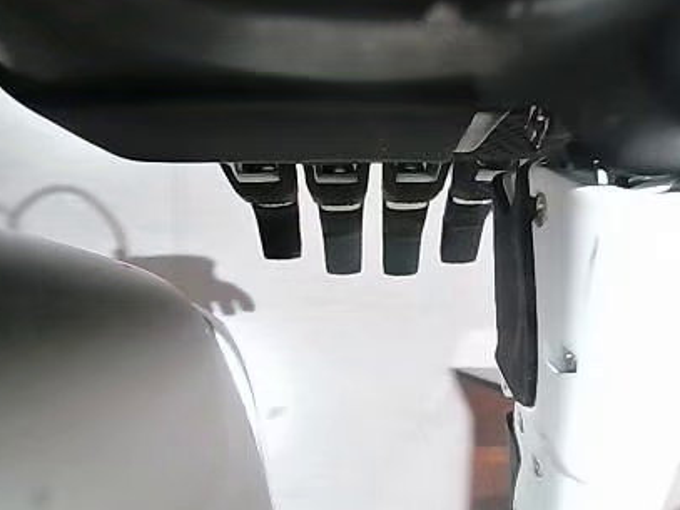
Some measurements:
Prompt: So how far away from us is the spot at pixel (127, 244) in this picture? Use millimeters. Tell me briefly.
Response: The depth is 601 millimeters.

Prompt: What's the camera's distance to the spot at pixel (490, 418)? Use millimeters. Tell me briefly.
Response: The camera is 698 millimeters from the spot at pixel (490, 418).

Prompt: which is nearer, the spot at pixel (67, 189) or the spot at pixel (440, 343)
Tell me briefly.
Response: That would be the spot at pixel (67, 189).

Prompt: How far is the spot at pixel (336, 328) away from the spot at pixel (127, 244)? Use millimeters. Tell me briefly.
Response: ~248 millimeters

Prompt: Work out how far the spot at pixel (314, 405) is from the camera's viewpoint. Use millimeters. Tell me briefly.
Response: Estimated at 637 millimeters.

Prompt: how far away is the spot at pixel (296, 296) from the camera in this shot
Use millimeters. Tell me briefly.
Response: Looks like 642 millimeters.

